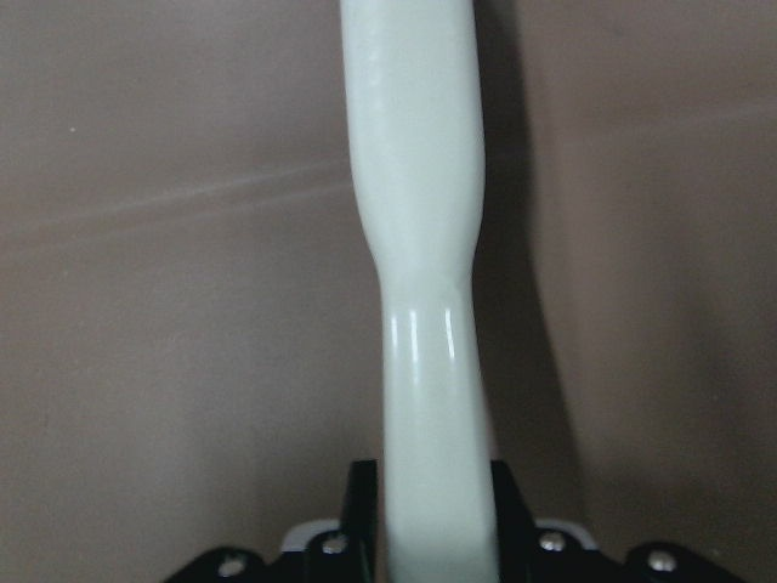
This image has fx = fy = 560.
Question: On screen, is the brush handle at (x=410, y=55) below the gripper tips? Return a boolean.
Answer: False

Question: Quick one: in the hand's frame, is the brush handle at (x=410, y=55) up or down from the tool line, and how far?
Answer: 0.124 m up

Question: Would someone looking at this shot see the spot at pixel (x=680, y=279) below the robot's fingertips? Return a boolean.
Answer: False

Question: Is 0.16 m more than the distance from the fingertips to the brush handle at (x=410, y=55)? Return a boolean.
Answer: True

